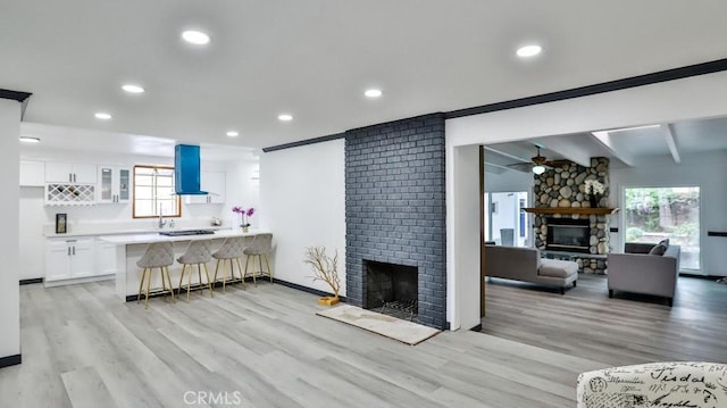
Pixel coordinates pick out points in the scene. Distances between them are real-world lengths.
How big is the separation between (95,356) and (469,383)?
11.0ft

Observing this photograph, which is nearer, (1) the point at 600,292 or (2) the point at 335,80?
(2) the point at 335,80

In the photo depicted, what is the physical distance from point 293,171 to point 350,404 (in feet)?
13.9

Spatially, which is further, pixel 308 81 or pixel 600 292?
pixel 600 292

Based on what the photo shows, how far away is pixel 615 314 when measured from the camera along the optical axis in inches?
205

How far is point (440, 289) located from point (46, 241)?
6775 millimetres

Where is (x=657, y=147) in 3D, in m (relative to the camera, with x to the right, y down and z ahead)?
(5.43, -1.05, 7.25)

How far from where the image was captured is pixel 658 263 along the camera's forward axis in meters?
5.70

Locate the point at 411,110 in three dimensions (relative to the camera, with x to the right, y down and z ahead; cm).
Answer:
(52, -100, 420)

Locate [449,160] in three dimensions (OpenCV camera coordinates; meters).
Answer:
(0.94, -0.47, 4.31)

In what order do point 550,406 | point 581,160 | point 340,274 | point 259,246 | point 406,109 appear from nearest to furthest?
1. point 550,406
2. point 406,109
3. point 340,274
4. point 259,246
5. point 581,160

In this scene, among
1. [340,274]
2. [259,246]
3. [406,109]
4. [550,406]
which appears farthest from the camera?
[259,246]

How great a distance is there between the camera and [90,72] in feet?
9.39

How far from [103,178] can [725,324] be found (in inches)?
399

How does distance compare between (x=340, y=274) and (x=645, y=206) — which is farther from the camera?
(x=645, y=206)

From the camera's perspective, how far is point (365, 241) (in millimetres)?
5133

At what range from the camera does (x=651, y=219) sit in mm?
8602

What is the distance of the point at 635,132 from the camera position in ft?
18.9

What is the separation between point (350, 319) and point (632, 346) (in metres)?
2.98

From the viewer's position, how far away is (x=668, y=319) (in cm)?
493

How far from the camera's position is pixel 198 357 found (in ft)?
11.8

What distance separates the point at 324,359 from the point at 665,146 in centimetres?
725

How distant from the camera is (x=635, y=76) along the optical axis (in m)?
3.03
